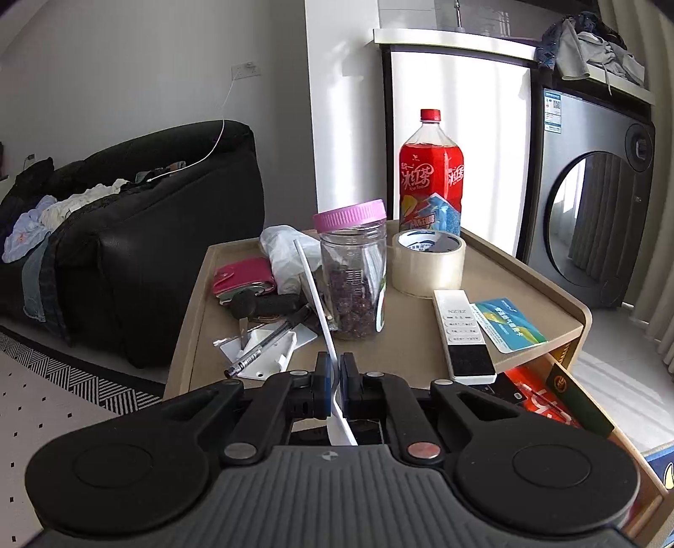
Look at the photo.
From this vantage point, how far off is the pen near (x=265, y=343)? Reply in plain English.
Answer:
The photo places the pen near (x=265, y=343) at a depth of 10.3 inches.
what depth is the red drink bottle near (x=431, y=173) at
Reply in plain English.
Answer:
The red drink bottle near (x=431, y=173) lies at roughly 15.2 inches from the camera.
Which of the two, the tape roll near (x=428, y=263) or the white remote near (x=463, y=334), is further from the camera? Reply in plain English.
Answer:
Of the tape roll near (x=428, y=263) and the white remote near (x=463, y=334), the more distant from the viewpoint is the tape roll.
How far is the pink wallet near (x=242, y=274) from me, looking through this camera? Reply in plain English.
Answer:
The depth of the pink wallet near (x=242, y=274) is 15.0 inches.
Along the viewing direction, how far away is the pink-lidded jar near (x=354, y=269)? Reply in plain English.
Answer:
The camera sees the pink-lidded jar near (x=354, y=269) at a depth of 10.5 inches.
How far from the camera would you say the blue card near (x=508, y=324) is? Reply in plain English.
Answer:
The blue card near (x=508, y=324) has a depth from the camera of 11.5 inches.
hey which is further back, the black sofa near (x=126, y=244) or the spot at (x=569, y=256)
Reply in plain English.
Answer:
Out of the black sofa near (x=126, y=244) and the spot at (x=569, y=256), the one further from the camera is the spot at (x=569, y=256).
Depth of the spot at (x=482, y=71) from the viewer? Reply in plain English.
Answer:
The z-distance from the camera to the spot at (x=482, y=71) is 28.6 inches.
